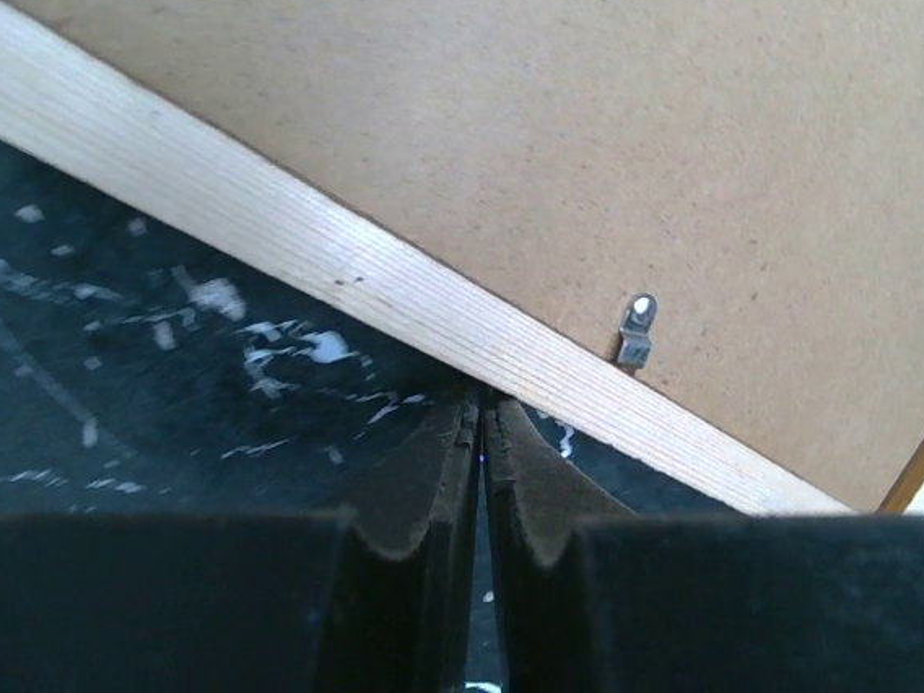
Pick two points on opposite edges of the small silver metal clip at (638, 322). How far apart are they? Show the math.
Real size ≈ 1.9 cm
Edges: (628, 373), (644, 294)
Apparent size = √((644 − 628)² + (373 − 294)²) = 81 px
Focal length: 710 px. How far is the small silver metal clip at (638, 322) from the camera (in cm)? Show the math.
Depth = focal length × real size ÷ apparent size = 710 × 1.9 ÷ 81 = 16.7 cm
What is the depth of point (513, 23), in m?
0.12
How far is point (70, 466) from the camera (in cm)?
12.0
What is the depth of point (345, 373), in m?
0.14
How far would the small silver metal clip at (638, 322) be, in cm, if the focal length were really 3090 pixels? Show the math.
Depth = focal length × real size ÷ apparent size = 3090 × 1.9 ÷ 81 = 72.5 cm
